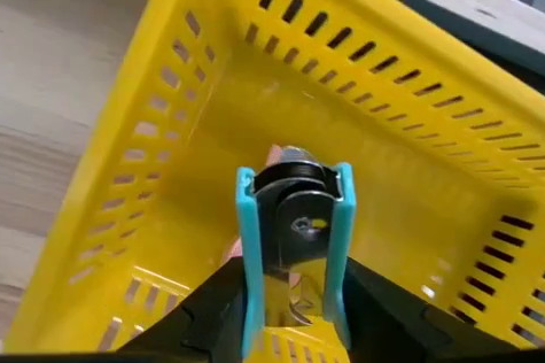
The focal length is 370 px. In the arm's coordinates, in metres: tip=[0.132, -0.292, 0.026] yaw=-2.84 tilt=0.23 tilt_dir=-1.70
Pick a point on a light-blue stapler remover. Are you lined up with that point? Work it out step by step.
Light-blue stapler remover: pixel (294, 218)
Going straight down, the gripper lands at: (296, 270)
Gap right in the image ≈ -0.005 m
Gap up in the image ≈ 0.020 m
Image right, in the arm's axes = (cos(yaw), sin(yaw)) = (cos(-2.84), sin(-2.84)) = (-0.955, -0.297)
Image up, in the arm's axes = (-sin(yaw), cos(yaw)) = (0.297, -0.955)
Move = gap right · image right + gap up · image up = -0.005 · (-0.955, -0.297) + 0.020 · (0.297, -0.955) = (0.011, -0.018) m
Target = tip + move = (0.132, -0.292) + (0.011, -0.018) = (0.143, -0.310) m
Distance to move = √(0.011² + (-0.018)²) = 0.021 m
Lined up (within 0.02 m)? 0.021 ≥ 0.02, so no
